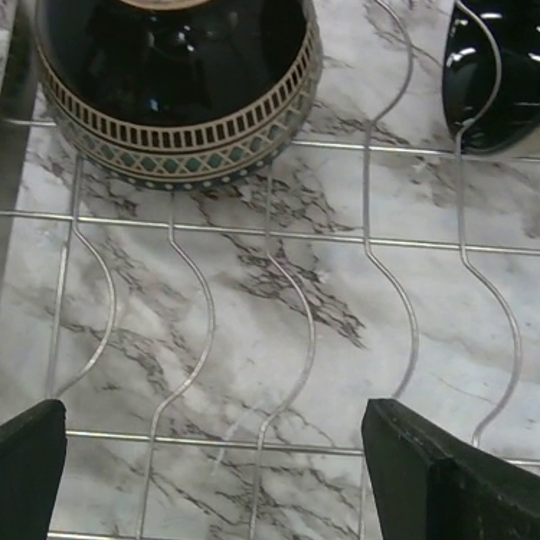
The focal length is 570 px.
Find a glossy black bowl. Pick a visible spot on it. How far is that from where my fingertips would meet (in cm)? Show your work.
Where the fingertips would meet: pixel (215, 410), depth ~ 14.9 cm
Glossy black bowl: pixel (176, 90), depth ~ 18.3 cm
Forward = object depth - fingertip depth = 18.3 - 14.9 = 3.4 cm
Right of the fingertips ~ -1.4 cm
Down from the fingertips ~ -9.9 cm
Straight-line distance = sqrt(forward**2 + right**2 + down**2) = sqrt(3.4**2 + (-1.4)**2 + (-9.9)**2) = 10.6 cm
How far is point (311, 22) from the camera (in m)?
0.203
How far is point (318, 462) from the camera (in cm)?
24.5
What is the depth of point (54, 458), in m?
0.137
